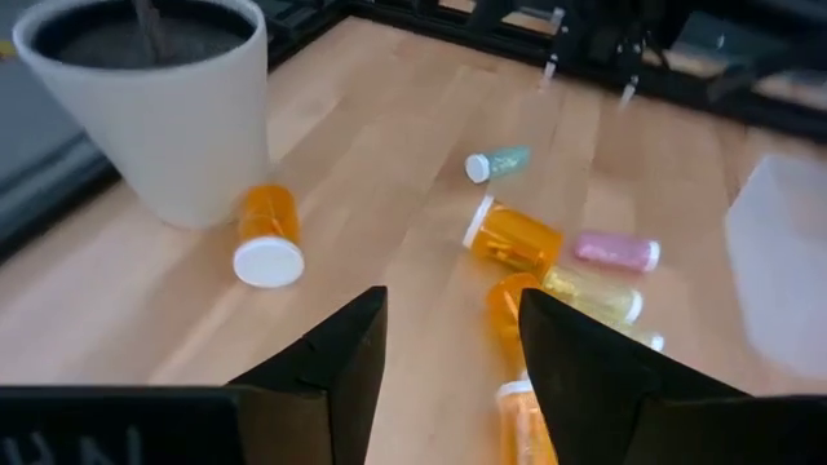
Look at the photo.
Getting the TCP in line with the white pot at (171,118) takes 15.5 cm to the left and 3.8 cm up.
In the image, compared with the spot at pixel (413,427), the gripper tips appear higher.
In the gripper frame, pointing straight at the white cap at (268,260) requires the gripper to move down.
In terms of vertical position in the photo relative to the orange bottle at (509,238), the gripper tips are further down.
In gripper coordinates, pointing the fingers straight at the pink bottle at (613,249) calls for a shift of 15.0 cm to the right and 7.1 cm down.
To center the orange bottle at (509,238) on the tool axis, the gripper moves 6.0 cm to the right and 5.5 cm down.
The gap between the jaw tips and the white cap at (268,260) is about 20.6 cm.
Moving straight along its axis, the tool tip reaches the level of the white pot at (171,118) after 15.5 cm.
